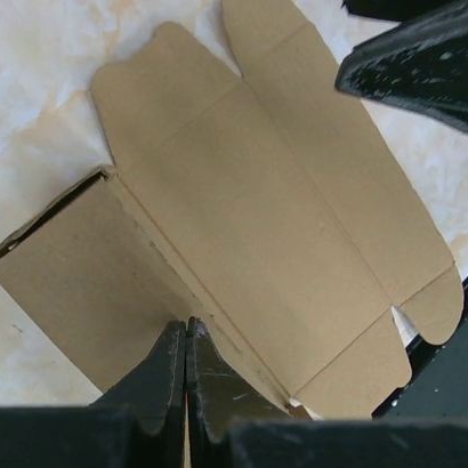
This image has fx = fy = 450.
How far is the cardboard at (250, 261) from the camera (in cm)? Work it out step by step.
Physical size ~ 26.5 cm
Edges: (93, 81), (376, 405)
Size in the image = sqrt((376 - 93)**2 + (405 - 81)**2) = 430 px
Distance from the camera = focal length * physical size / size in the image = 450 * 26.5 / 430 = 27.7 cm
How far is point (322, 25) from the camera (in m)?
0.258
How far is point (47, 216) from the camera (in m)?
0.147
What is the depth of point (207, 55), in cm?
24.4
